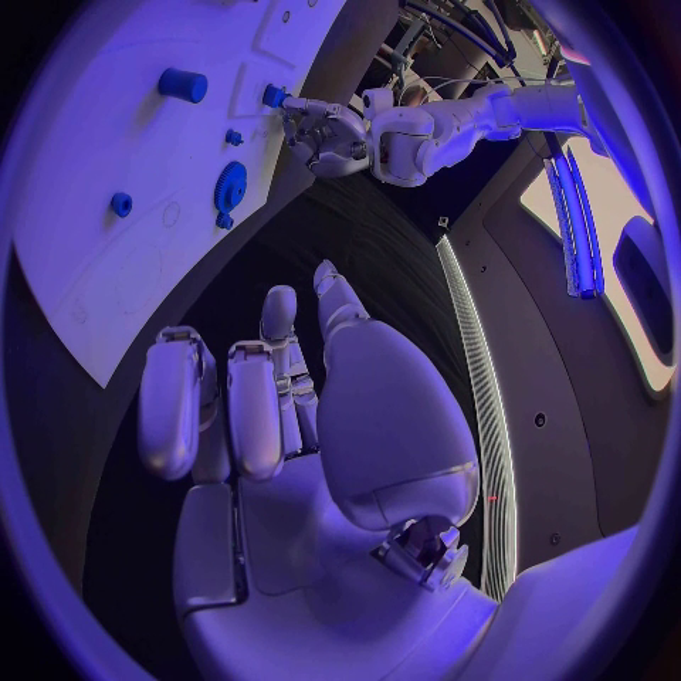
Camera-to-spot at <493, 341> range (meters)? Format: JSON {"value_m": 1.36}
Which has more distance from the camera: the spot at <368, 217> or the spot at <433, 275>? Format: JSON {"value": "spot at <433, 275>"}
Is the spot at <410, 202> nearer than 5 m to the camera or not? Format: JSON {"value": true}
